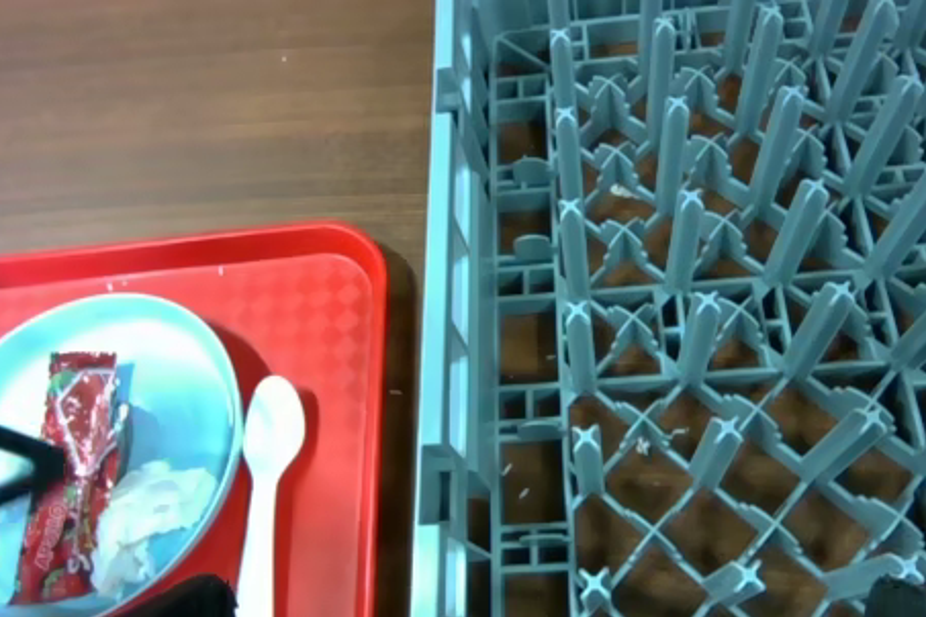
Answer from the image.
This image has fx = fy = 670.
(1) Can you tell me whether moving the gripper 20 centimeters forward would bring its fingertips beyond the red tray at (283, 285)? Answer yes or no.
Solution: No.
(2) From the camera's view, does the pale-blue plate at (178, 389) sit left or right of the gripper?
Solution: Left.
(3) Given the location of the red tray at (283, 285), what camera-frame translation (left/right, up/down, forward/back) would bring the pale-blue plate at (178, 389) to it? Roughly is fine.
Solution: 5 centimeters right / 6 centimeters up / 2 centimeters forward.
